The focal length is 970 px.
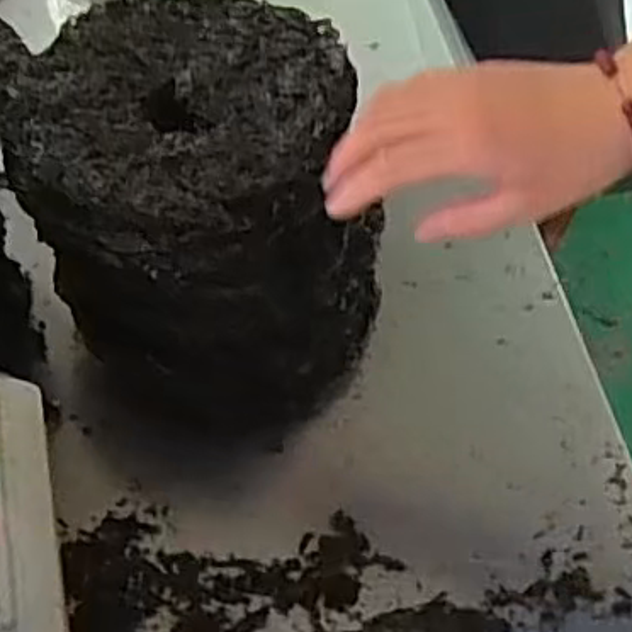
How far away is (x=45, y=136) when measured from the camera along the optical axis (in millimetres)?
536

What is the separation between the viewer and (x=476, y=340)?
72.9 centimetres

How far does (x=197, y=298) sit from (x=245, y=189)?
82 mm

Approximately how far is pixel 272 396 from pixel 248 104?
7.70 inches

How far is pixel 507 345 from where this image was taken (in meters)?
0.727

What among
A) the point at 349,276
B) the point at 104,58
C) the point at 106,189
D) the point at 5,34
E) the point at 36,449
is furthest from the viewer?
the point at 5,34

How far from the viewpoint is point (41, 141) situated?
53.2 centimetres

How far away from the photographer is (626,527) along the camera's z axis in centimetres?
64.6

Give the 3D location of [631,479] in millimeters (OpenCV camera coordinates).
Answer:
(209, 110, 667)

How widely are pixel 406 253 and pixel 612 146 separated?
313 millimetres

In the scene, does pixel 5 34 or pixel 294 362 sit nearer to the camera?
pixel 294 362

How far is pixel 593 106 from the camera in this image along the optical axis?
44.5 cm

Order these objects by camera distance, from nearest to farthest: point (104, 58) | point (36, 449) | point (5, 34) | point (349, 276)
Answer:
point (36, 449), point (104, 58), point (349, 276), point (5, 34)

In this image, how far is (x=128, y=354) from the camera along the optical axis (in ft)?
1.996

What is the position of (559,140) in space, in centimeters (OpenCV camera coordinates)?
(10.9, -7.9, 44.6)

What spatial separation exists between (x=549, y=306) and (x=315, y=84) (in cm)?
28.0

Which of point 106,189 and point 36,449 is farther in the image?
point 106,189

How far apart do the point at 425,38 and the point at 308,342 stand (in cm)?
44.4

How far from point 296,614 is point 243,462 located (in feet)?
0.402

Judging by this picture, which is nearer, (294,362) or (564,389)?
(294,362)

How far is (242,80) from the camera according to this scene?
1.871 feet

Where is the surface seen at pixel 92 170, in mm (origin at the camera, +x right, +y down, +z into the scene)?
(-121, -79, 517)

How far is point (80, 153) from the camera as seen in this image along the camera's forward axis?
20.79 inches
